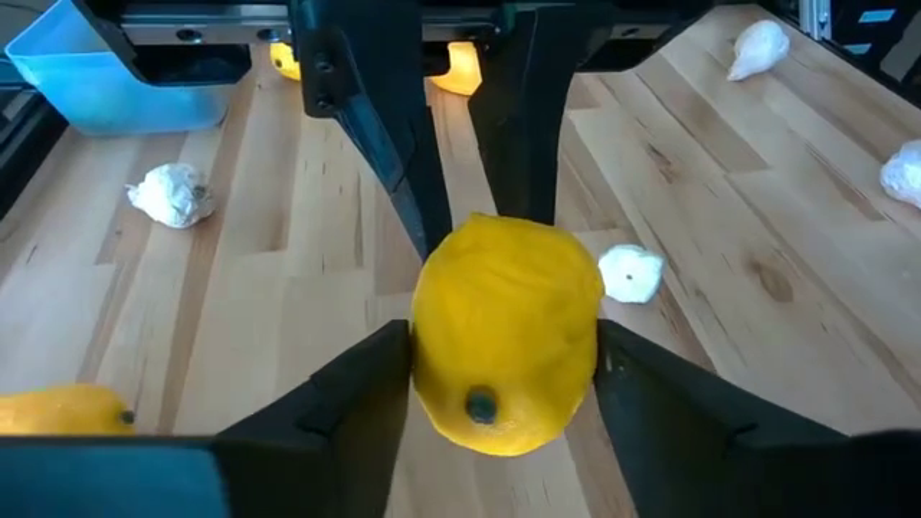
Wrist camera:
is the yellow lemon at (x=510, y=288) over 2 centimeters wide yep
